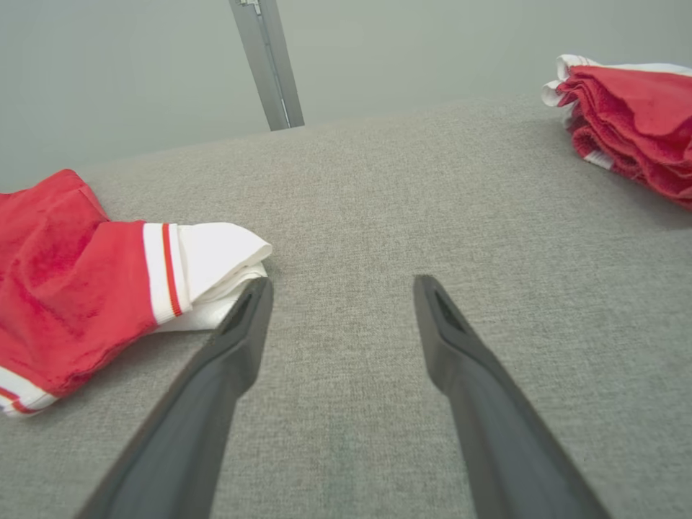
- Let me know the depth of the white sleeve @ (215, 259).
- about 192 millimetres
- Compute the depth of pixel (238, 73) in camera coordinates.
- about 647 millimetres
- closer one? pixel (422, 442) / pixel (341, 218)
- pixel (422, 442)
- Of pixel (41, 38) and pixel (353, 362), which lies nearer to the camera?
- pixel (353, 362)
